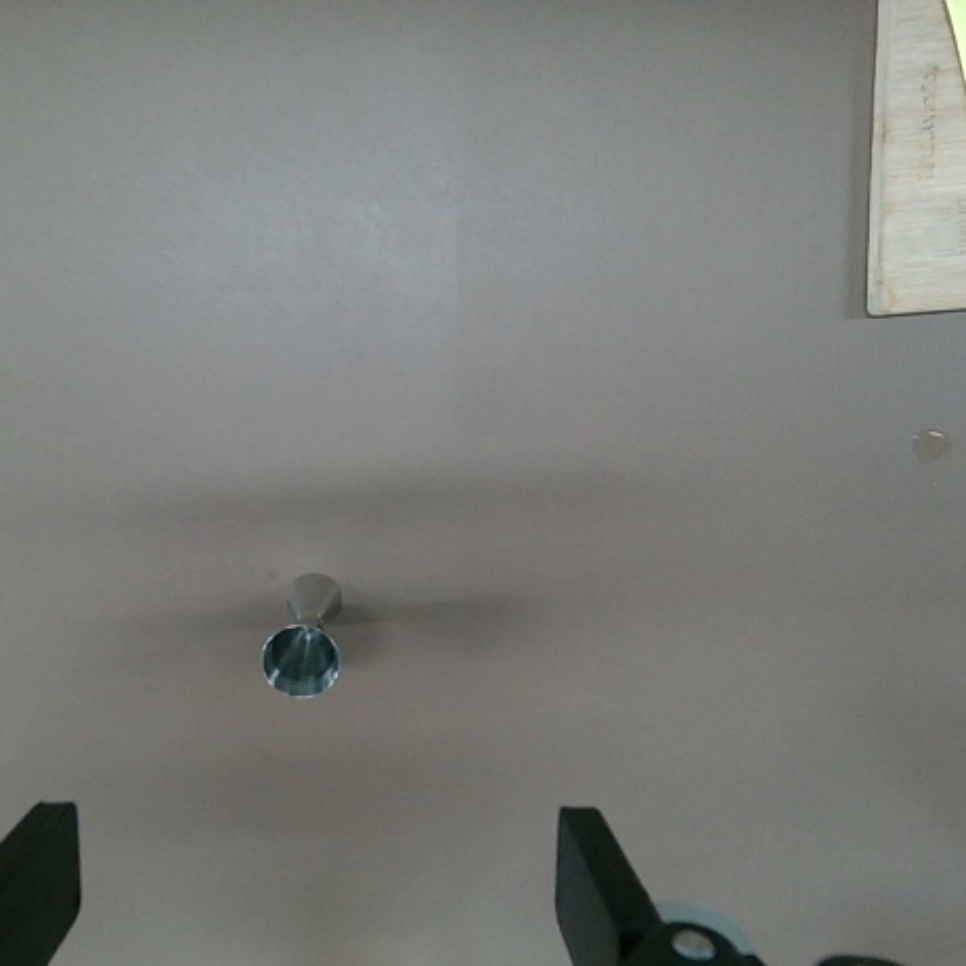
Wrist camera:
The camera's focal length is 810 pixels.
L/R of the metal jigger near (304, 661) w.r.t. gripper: Left
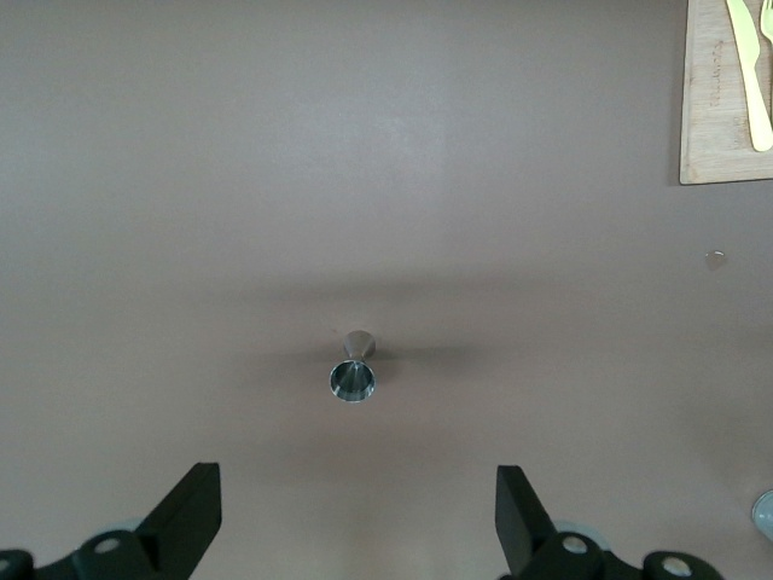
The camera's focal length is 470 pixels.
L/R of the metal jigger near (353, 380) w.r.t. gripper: Left
